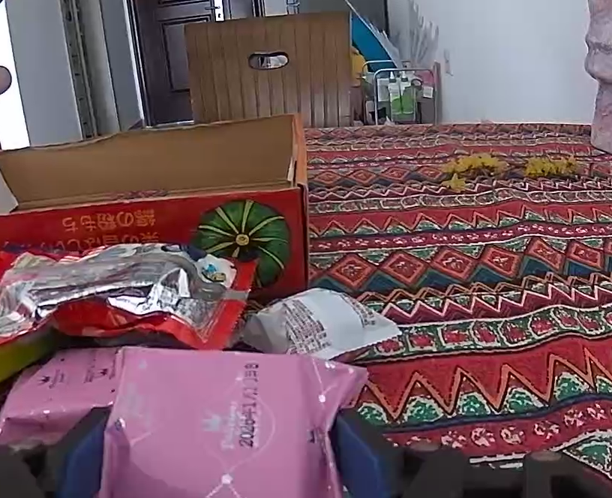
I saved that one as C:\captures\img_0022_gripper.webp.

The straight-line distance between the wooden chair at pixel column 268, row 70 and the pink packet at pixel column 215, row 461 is 1.2 m.
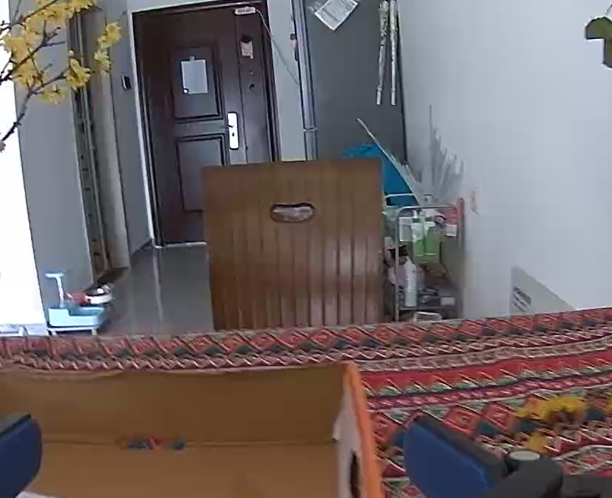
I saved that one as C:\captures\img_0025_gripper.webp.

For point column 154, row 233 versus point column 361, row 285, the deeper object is point column 154, row 233.
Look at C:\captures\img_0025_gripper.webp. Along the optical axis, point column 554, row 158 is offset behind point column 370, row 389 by 0.7 m.
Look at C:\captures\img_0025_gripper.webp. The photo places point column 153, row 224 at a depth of 4.8 m.
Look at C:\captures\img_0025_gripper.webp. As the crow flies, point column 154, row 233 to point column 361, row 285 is 3.9 m.
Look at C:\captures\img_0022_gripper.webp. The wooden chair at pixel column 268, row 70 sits 1.3 m from the camera.
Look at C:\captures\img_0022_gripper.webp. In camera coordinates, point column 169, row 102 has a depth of 4.8 m.
